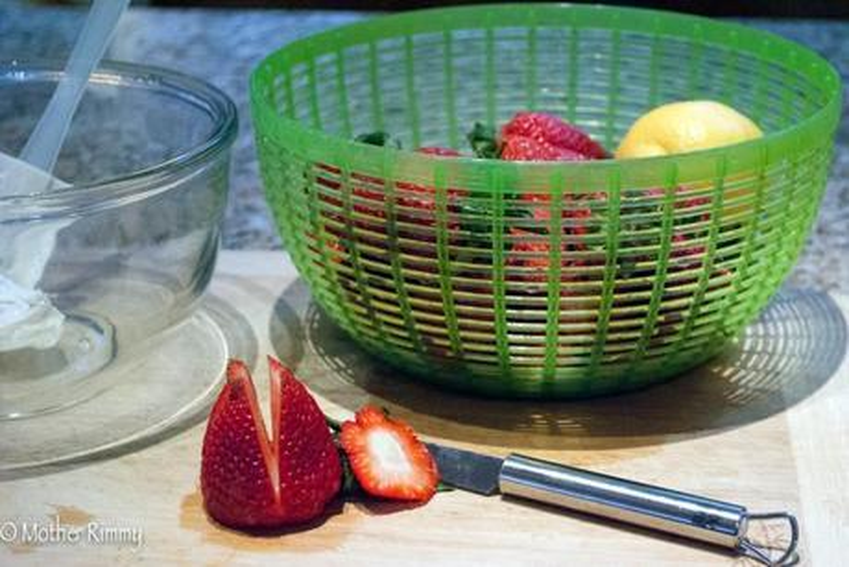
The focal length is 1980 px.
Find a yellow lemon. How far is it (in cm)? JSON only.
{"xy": [687, 130], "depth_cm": 76.8}
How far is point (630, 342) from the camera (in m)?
0.71
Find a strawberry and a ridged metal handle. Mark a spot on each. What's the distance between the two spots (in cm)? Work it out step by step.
Strawberry: at (263, 458), depth ≈ 64.9 cm
Ridged metal handle: at (624, 501), depth ≈ 65.6 cm
Difference across the image ≈ 12.0 cm
Depth difference = 65.6 - 64.9 = 0.7 cm
Straight-line distance = √(difference across the image² + depth difference²) = √(12.0² + 0.7²) = 12.0 cm
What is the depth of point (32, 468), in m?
0.71
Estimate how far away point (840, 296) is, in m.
0.83
